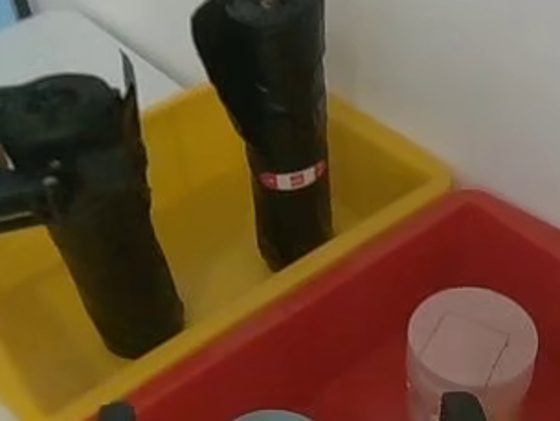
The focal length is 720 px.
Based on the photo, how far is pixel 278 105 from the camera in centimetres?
33.8

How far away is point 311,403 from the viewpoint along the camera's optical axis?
1.158 feet

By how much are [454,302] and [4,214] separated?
0.179 meters

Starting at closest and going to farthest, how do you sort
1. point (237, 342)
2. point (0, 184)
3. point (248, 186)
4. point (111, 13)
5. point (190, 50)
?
point (0, 184) < point (237, 342) < point (248, 186) < point (190, 50) < point (111, 13)

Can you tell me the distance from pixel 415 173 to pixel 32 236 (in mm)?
227

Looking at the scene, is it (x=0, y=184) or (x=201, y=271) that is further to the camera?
(x=201, y=271)

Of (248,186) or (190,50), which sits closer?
(248,186)

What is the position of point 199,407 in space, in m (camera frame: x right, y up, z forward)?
(-0.035, -0.084, 0.304)

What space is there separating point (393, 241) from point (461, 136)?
69mm

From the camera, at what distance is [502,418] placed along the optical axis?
0.915ft

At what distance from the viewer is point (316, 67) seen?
33.6 centimetres

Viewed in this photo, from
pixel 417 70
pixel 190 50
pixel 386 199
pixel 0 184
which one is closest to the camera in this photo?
pixel 0 184

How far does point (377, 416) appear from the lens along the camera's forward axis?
1.128 feet

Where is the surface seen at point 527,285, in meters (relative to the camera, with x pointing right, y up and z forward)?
(0.118, -0.036, 0.345)

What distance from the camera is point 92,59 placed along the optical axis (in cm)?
63.4

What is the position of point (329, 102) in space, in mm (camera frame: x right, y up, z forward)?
(29, 64, 434)

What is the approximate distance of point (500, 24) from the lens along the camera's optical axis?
0.317 m

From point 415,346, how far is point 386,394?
0.083 meters

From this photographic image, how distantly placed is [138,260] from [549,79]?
0.198 m

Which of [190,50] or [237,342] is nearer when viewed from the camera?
[237,342]

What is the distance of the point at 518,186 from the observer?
13.79 inches

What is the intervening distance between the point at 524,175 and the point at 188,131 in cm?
21.2

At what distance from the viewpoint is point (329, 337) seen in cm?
33.9
